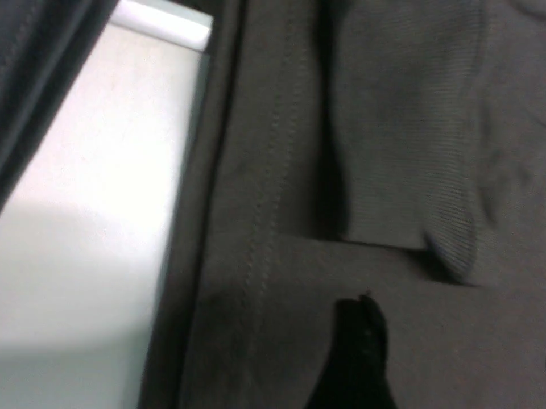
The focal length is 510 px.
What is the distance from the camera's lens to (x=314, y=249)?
0.544 feet

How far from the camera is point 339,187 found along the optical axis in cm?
16.4

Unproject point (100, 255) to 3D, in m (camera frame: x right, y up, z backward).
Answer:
(-0.045, -0.014, -0.136)

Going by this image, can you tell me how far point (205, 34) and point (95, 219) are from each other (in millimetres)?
62

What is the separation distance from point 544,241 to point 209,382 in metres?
0.159

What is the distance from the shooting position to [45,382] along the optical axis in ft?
0.421

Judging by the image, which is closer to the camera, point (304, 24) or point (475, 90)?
point (304, 24)

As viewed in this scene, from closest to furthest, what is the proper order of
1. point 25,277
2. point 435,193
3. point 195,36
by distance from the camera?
point 25,277
point 195,36
point 435,193

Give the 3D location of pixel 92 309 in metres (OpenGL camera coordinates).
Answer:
(-0.047, -0.028, -0.134)

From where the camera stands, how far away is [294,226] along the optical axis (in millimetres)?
162

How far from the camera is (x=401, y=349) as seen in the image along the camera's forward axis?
7.16 inches

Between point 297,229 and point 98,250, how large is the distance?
0.060 meters

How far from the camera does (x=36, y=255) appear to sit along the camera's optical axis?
0.422 feet

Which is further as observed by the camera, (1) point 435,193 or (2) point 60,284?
(1) point 435,193

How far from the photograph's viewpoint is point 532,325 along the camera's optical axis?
0.710ft

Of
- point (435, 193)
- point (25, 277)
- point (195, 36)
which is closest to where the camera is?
point (25, 277)

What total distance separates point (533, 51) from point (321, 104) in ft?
0.368

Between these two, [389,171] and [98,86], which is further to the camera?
[389,171]

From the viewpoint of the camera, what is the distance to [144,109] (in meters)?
0.143

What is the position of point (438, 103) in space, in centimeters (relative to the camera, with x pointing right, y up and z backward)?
(5.7, 3.5, -17.8)

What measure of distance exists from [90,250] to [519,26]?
0.625 ft

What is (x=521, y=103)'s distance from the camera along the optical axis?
0.215m
